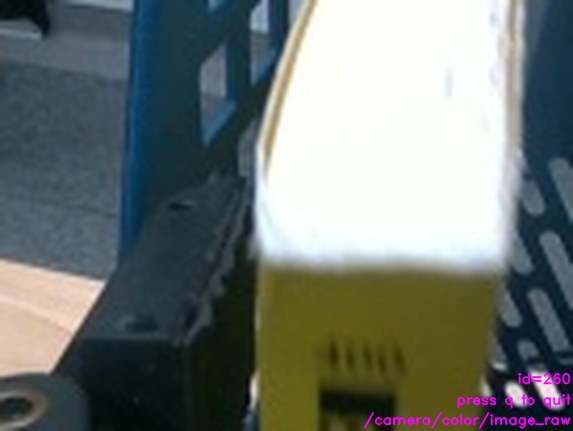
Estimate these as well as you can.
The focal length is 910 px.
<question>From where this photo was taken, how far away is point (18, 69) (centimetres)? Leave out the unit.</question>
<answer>189</answer>
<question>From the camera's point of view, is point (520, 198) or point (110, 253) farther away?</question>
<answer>point (110, 253)</answer>
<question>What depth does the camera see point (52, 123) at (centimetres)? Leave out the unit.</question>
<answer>172</answer>
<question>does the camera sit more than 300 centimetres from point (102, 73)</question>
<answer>No</answer>
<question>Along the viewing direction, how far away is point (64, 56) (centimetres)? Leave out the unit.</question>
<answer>192</answer>
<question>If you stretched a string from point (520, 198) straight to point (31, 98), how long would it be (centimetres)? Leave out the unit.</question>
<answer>168</answer>
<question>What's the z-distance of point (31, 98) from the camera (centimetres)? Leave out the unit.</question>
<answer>179</answer>
